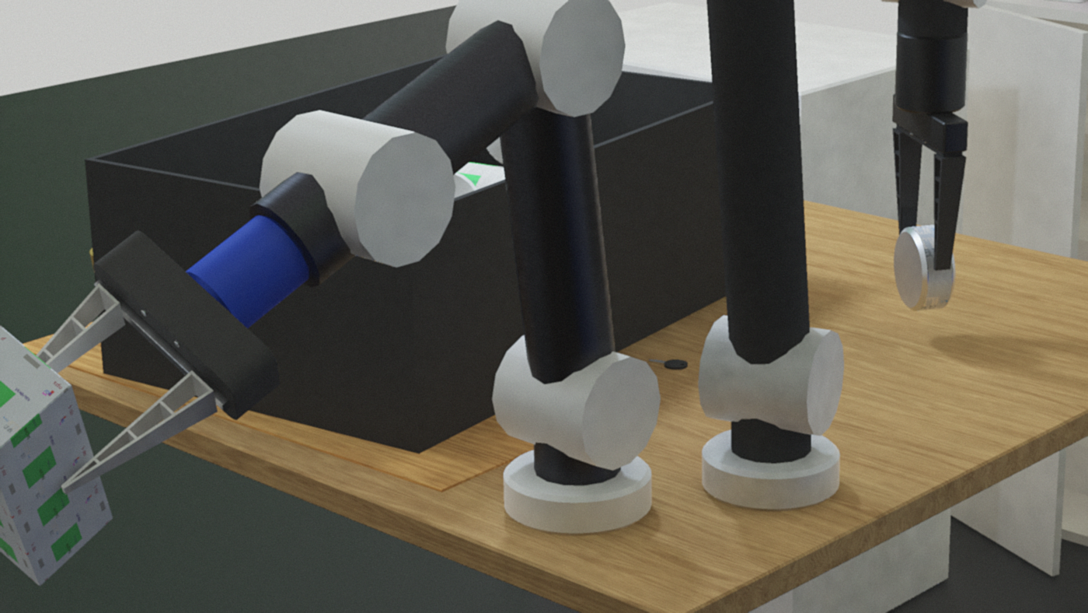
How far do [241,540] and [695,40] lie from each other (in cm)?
116.3

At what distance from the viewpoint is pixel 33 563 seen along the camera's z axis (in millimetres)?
1490

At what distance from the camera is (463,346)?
202.3cm

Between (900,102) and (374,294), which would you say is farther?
(900,102)

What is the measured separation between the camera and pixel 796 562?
69.84 inches

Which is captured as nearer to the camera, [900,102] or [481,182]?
[900,102]

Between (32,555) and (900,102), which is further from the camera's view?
(900,102)

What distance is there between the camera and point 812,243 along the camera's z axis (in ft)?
8.552

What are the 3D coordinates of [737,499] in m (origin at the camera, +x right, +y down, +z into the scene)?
(0.162, 0.162, 1.865)

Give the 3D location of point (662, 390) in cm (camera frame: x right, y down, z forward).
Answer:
(11.4, 8.1, 214.3)

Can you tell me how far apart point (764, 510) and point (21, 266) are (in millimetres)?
3753

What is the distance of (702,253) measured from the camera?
2.356m

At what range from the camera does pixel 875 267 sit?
8.230 feet

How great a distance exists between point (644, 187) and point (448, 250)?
326 millimetres

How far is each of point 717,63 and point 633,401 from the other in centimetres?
28.7

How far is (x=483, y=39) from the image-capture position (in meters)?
1.668

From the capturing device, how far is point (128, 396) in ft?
7.076

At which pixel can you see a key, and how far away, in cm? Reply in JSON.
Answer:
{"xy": [671, 364], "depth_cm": 220.6}
